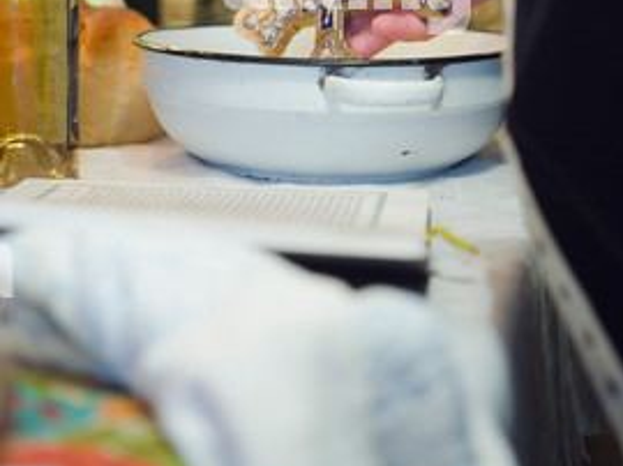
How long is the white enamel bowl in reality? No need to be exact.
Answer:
about 1 ft
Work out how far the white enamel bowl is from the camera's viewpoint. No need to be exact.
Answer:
about 4 ft
